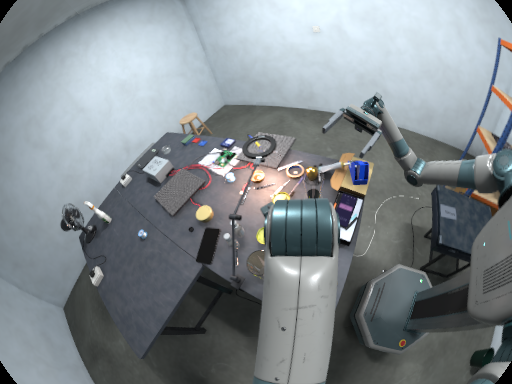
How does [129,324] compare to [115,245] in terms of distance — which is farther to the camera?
[115,245]

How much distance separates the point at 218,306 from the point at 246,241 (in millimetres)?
898

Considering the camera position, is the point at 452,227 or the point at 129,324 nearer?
the point at 129,324

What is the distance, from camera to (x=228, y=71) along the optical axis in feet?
8.915

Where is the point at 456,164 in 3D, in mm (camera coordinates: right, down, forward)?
(666, -91, 347)

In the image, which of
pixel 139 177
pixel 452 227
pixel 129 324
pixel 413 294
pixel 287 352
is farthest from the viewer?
pixel 139 177

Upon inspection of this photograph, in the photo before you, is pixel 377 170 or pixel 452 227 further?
pixel 377 170

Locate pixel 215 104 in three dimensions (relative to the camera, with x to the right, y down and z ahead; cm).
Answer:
(-78.2, -169.0, 324.2)

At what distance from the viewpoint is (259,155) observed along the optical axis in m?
0.716

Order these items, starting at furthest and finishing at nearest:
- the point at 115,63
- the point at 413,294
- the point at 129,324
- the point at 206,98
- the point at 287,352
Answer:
the point at 206,98 > the point at 115,63 > the point at 413,294 > the point at 129,324 > the point at 287,352

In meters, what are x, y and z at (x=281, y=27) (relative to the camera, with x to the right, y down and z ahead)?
(0.332, -2.139, 1.717)

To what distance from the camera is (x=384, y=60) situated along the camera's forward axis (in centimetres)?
140.0

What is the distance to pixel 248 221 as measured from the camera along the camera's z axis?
75.8 centimetres

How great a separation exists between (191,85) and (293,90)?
5.540 feet

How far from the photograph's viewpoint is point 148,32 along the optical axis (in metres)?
1.607

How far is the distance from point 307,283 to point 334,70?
102.39 inches

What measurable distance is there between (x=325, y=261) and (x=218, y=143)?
114.1 cm

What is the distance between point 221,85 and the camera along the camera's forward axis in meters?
3.054

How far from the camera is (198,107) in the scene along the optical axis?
293.9 centimetres

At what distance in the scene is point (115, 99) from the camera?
170.3 cm

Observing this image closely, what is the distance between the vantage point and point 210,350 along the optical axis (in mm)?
995

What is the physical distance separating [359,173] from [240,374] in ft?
4.799

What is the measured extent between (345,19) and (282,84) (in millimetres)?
1398
